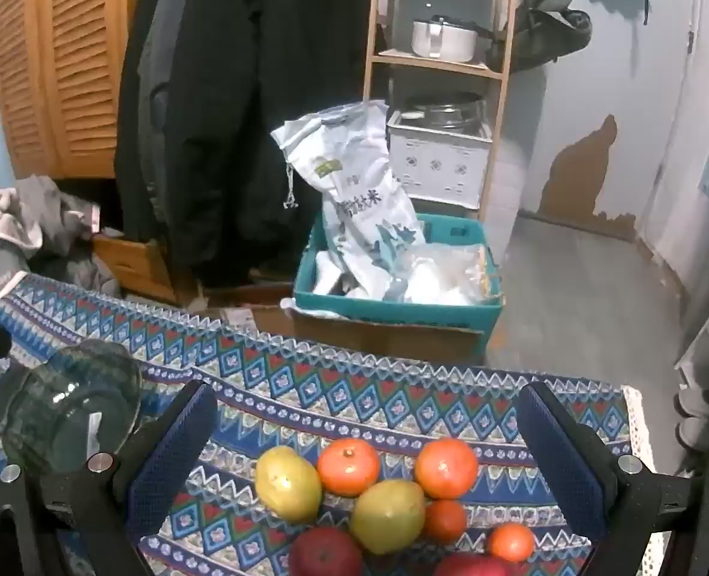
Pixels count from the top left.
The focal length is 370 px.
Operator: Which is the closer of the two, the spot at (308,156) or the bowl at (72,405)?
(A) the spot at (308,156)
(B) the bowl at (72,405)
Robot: (B)
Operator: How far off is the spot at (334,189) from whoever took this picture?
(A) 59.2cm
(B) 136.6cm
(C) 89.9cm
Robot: (A)
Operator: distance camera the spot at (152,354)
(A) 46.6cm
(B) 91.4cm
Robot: (A)
